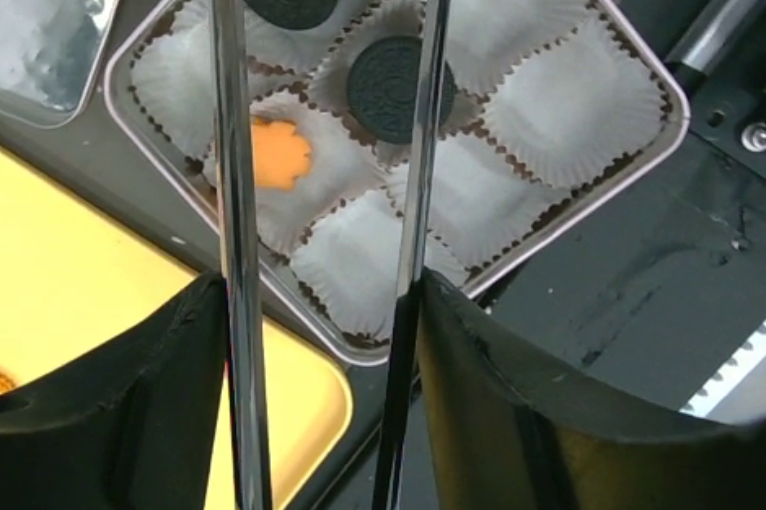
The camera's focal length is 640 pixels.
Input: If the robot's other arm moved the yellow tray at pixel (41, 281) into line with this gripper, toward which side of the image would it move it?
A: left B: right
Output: B
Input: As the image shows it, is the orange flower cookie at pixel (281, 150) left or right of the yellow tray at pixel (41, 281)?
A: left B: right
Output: B
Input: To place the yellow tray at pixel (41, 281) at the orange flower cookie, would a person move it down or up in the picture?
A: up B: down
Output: A
